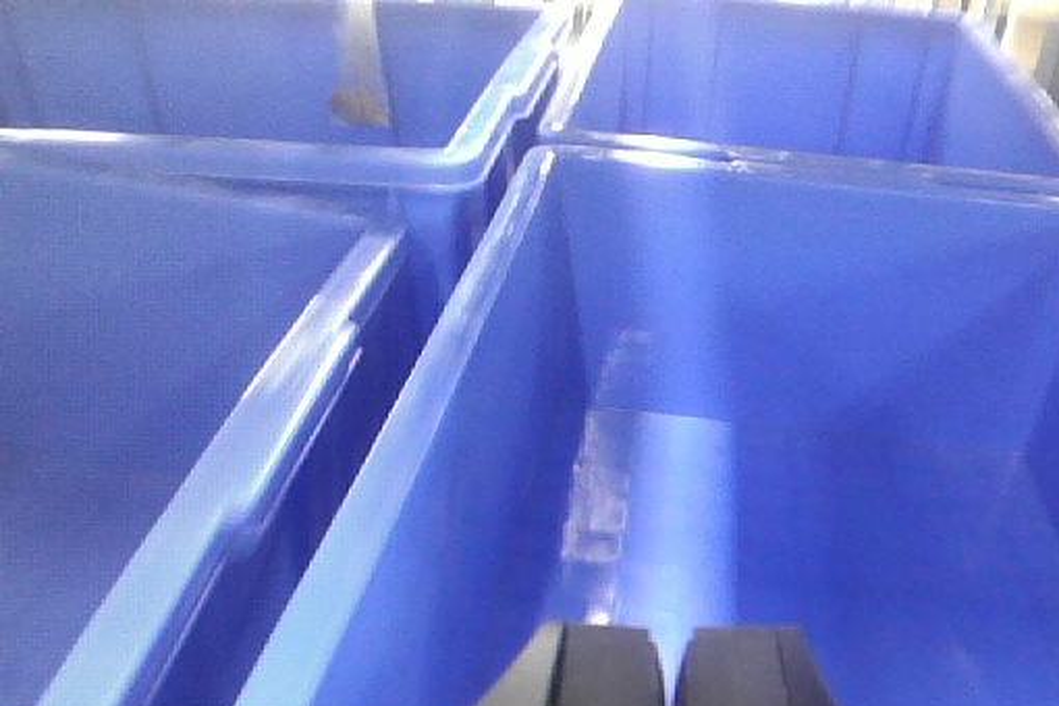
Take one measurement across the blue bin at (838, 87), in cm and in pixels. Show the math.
True span ≈ 34.4 cm
Opposite edges: (570, 59), (1057, 110)
Span in pixels = √((1057 - 570)² + (110 - 59)²) = 490 px
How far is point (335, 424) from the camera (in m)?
0.391
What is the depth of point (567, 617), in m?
0.512
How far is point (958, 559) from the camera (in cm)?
56.8
